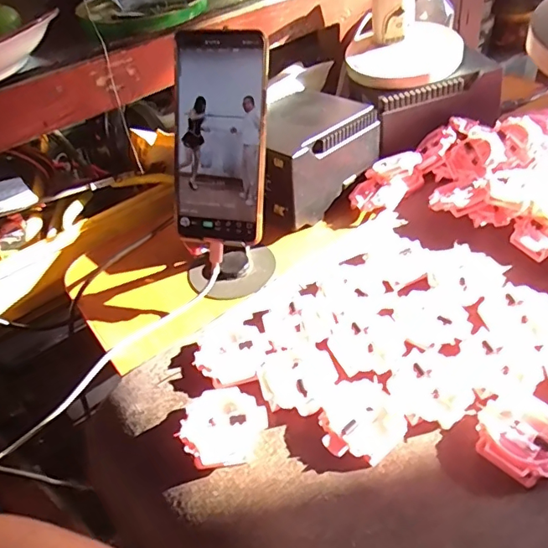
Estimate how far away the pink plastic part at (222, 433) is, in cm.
33.8
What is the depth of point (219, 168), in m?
0.40
